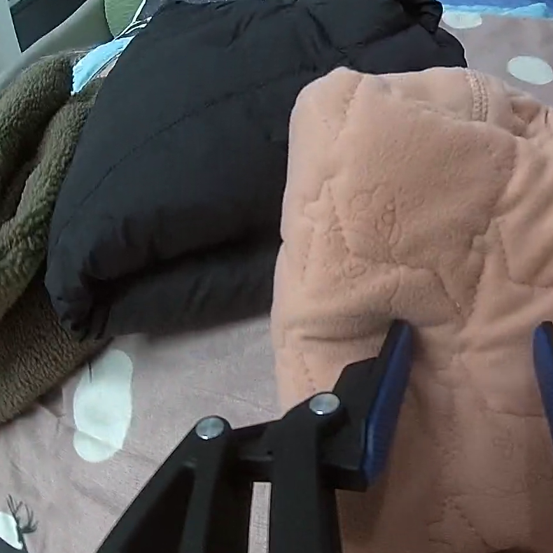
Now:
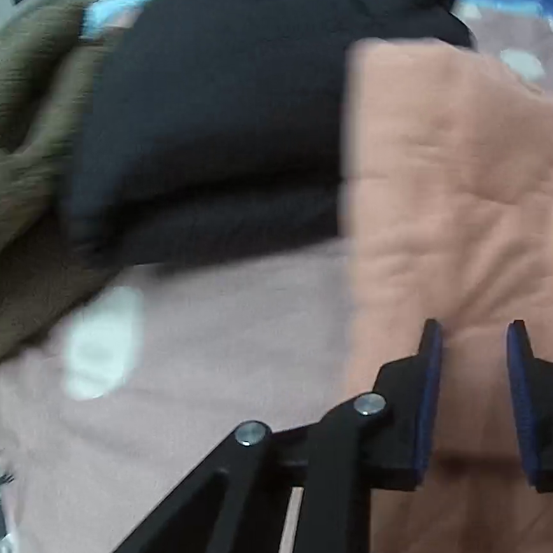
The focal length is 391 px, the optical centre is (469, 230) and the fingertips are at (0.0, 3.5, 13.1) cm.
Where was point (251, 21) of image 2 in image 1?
[218, 64]
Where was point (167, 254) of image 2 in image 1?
[155, 321]
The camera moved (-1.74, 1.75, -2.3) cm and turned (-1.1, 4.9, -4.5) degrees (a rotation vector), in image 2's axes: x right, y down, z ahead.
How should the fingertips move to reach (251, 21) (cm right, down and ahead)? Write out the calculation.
Match in image 1: (218, 64)
Lens distortion: too large to triangulate
Depth by eye ≈ 16.1 cm
Right of the camera ≈ -11.6 cm
Down from the camera ≈ -11.0 cm
From the fingertips = (right, down, depth) - fingertips = (-11.6, -11.0, 16.1) - (0.0, 3.5, 13.1) = (-11.6, -14.5, 3.0) cm
Would the fingertips close on that exact spot? no
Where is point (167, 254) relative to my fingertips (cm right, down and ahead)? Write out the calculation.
Match in image 1: (155, 321)
Lens distortion: too large to triangulate
Depth by eye ≈ 14.2 cm
Right of the camera ≈ -14.2 cm
Down from the camera ≈ 1.1 cm
From the fingertips = (right, down, depth) - fingertips = (-14.2, 1.1, 14.2) - (0.0, 3.5, 13.1) = (-14.2, -2.4, 1.1) cm
Would the fingertips close on that exact spot? no
